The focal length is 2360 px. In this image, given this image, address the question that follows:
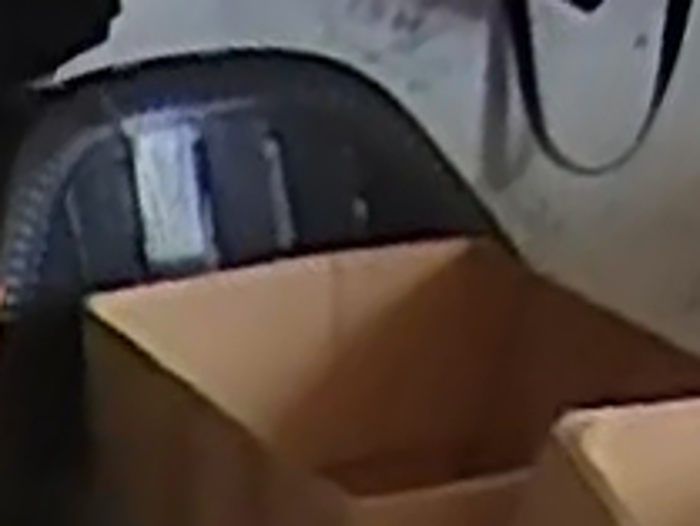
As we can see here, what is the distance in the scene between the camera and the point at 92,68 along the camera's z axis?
2.018 metres

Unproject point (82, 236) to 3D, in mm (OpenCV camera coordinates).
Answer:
(-225, -23, 1976)

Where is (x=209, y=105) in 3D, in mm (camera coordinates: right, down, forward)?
(-119, -133, 2000)

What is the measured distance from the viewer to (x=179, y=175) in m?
1.993

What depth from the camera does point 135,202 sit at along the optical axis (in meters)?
1.986

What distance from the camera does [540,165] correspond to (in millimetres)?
2476

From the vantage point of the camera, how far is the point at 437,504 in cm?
142.6

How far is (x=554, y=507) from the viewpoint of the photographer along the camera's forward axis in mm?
1417

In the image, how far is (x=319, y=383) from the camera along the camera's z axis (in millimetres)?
1870

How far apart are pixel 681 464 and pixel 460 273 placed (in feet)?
1.644

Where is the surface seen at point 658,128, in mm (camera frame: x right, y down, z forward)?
(314, -136, 2478)

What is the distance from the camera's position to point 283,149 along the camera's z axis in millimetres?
2038

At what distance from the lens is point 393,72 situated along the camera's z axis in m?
2.420
